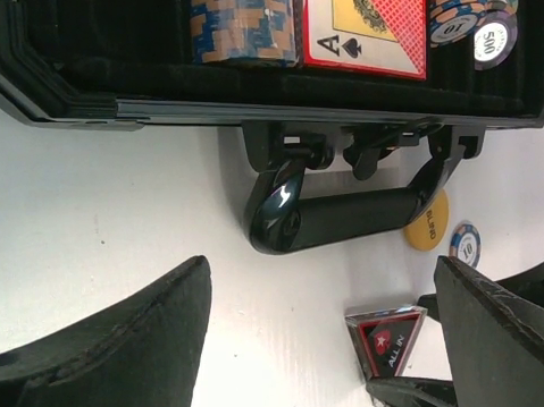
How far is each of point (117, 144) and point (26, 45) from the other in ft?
0.22

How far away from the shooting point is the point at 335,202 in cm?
23.5

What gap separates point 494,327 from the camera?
93 millimetres

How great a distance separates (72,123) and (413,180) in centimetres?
19.5

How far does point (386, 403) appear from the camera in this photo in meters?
0.27

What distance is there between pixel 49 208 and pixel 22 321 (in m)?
0.04

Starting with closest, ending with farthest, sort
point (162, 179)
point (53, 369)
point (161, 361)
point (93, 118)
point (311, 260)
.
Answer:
point (53, 369), point (161, 361), point (93, 118), point (162, 179), point (311, 260)

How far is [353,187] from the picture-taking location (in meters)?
0.27

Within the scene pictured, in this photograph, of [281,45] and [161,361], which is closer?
[161,361]

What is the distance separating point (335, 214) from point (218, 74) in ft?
0.31

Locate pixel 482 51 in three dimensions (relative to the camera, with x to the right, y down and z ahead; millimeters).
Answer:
(139, -101, 308)

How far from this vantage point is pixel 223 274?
0.22 m

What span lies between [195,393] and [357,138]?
13.7 centimetres

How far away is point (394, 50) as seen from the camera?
24.1 cm

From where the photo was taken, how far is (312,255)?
0.26 metres

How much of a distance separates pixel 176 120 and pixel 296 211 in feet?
0.25

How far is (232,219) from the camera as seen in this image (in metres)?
0.22

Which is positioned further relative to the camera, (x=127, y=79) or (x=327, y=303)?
(x=327, y=303)

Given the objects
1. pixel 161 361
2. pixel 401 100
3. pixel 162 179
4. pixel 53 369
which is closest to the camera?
pixel 53 369

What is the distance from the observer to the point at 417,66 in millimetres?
253

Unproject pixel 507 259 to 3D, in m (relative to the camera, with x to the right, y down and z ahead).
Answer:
(0.200, 0.047, 0.394)

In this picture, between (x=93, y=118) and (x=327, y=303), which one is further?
(x=327, y=303)

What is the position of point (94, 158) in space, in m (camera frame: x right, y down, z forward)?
(-0.063, -0.016, 0.185)
